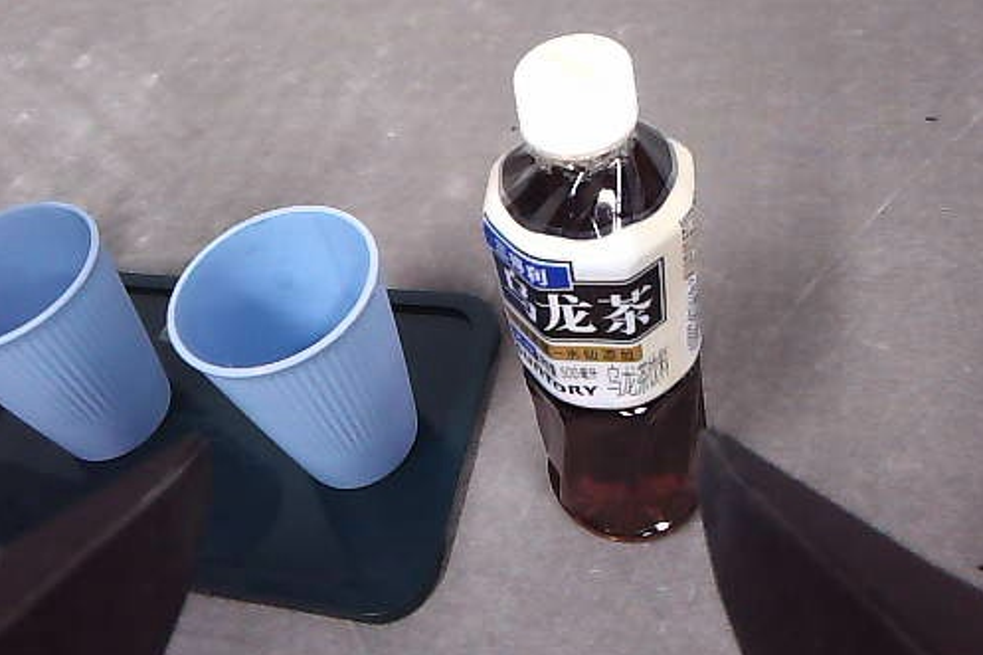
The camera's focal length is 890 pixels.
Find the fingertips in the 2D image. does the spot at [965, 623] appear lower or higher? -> Lower.
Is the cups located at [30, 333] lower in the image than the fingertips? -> No.
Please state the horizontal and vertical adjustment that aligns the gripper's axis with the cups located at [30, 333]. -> Left by 163 millimetres, then down by 84 millimetres.
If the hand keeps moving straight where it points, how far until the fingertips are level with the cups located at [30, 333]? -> 208 millimetres.
